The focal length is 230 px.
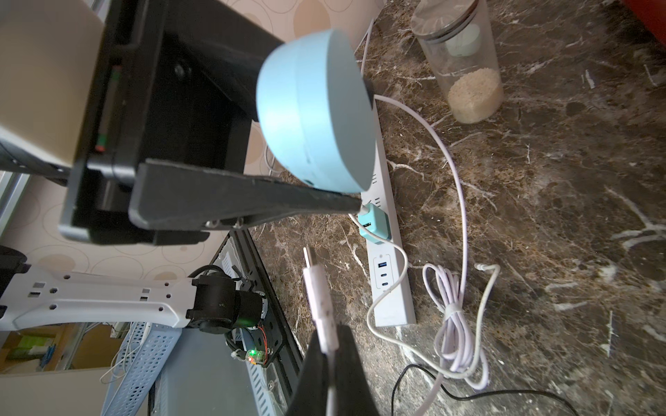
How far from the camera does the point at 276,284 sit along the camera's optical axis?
501 millimetres

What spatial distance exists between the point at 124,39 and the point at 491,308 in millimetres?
340

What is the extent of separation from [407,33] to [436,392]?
1.920ft

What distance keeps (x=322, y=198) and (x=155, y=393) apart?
0.946 meters

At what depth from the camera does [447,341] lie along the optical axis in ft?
0.694

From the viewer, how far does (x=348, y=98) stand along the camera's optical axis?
2.70 inches

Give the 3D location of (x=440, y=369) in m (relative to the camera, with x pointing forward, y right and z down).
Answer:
(0.213, 0.099, 0.140)

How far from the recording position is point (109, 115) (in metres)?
0.084

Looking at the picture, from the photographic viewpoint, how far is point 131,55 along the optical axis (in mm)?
85

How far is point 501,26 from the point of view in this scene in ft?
1.164

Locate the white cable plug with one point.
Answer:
[316,288]

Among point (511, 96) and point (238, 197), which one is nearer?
point (238, 197)

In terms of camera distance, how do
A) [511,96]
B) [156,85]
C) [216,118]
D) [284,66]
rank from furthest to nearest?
[511,96]
[216,118]
[156,85]
[284,66]

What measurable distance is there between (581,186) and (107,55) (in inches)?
14.61

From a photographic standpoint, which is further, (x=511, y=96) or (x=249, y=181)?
(x=511, y=96)

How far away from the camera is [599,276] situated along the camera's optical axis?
20.9cm

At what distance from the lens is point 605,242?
0.213 metres

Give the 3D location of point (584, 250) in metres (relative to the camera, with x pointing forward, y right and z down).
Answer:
(0.220, 0.240, 0.039)
